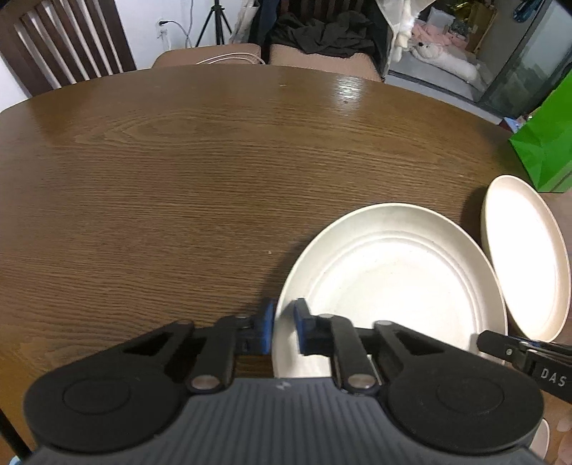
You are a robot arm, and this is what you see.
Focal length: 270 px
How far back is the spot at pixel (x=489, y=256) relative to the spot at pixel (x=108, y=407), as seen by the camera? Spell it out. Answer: Fourteen centimetres.
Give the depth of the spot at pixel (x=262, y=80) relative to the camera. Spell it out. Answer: Twenty-seven centimetres.
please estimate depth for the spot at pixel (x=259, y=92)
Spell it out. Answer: Twenty-six centimetres.
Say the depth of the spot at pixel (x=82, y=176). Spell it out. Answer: Twenty centimetres.
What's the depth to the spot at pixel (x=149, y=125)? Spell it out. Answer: Twenty-three centimetres.
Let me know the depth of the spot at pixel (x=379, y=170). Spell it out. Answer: Twenty-three centimetres.
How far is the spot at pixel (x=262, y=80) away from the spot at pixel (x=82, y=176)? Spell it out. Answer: Twenty-two centimetres.
